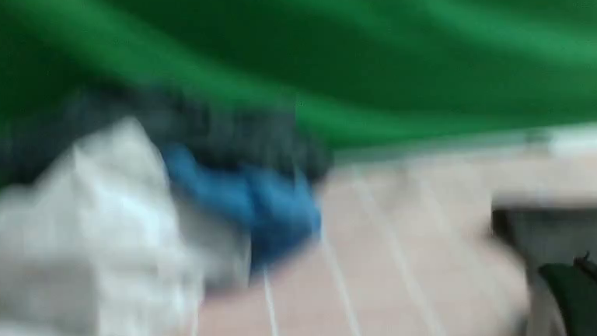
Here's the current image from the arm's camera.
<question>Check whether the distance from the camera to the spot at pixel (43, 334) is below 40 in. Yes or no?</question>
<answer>Yes</answer>
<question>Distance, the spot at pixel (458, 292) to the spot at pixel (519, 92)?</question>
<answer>Approximately 12.1 in</answer>
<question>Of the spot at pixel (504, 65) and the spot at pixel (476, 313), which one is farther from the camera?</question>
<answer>The spot at pixel (504, 65)</answer>
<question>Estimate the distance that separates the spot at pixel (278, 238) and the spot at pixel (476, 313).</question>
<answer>Approximately 5.7 in</answer>
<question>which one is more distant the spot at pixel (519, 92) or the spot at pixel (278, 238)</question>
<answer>The spot at pixel (519, 92)</answer>
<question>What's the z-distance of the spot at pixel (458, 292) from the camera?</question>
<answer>Approximately 18.0 in</answer>
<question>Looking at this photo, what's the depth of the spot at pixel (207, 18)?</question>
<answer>Approximately 25.2 in</answer>
